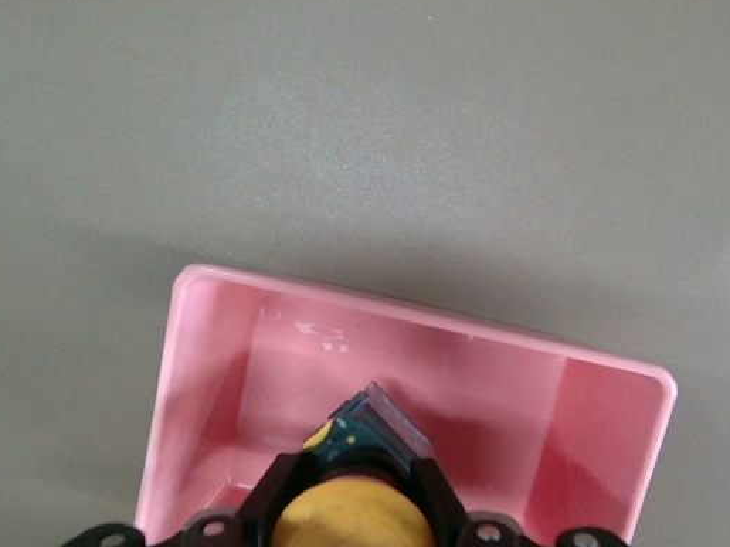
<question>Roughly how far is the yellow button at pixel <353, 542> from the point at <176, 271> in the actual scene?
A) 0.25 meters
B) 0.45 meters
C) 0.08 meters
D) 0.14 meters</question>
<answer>D</answer>
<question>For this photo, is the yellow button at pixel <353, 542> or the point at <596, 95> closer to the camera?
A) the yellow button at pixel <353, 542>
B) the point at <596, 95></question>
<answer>A</answer>
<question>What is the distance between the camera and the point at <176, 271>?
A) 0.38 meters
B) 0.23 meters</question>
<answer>B</answer>
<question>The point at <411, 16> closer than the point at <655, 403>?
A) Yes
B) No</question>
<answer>B</answer>
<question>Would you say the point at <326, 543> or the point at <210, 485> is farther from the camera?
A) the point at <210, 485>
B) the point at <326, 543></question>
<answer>A</answer>
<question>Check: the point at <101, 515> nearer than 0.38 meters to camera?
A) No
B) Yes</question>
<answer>B</answer>
